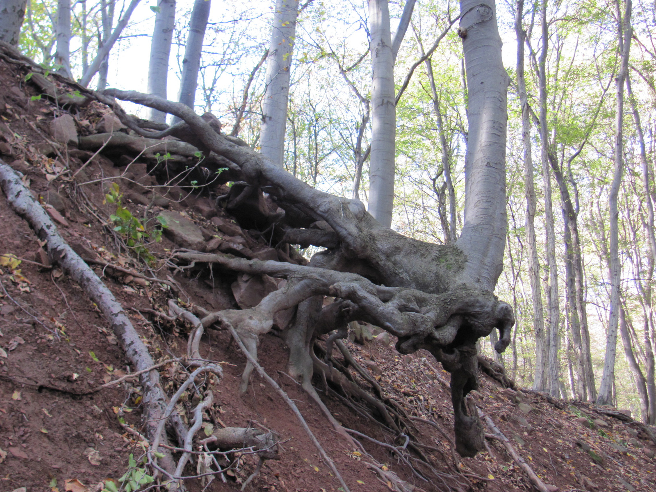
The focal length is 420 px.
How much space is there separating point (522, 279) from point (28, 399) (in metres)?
28.4

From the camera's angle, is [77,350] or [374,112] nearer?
[77,350]

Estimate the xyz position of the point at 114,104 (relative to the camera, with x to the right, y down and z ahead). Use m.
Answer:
(-2.49, -1.64, 4.93)

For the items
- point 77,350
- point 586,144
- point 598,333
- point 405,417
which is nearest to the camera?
point 77,350

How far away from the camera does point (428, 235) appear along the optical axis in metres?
22.4

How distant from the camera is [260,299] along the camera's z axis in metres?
4.39

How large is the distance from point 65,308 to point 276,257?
268 centimetres

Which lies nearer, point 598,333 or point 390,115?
point 390,115

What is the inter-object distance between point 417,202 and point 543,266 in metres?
8.87

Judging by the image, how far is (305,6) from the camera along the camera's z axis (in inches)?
387

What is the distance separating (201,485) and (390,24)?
707 centimetres

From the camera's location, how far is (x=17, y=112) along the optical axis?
4098mm

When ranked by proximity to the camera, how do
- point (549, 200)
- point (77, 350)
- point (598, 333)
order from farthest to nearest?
1. point (598, 333)
2. point (549, 200)
3. point (77, 350)

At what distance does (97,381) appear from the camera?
7.55 ft

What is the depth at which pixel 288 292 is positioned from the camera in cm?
384

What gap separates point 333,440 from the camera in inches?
139

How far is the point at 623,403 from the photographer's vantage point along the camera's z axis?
140 feet

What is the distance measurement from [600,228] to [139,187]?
72.2 ft

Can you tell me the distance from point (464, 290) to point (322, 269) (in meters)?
1.27

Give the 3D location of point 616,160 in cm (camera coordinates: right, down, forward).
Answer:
(780, -230, 1148)

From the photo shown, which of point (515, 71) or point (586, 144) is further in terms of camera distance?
point (586, 144)

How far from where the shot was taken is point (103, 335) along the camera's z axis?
2635 mm

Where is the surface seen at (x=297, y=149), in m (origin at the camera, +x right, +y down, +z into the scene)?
(-1.34, -4.18, 18.42)
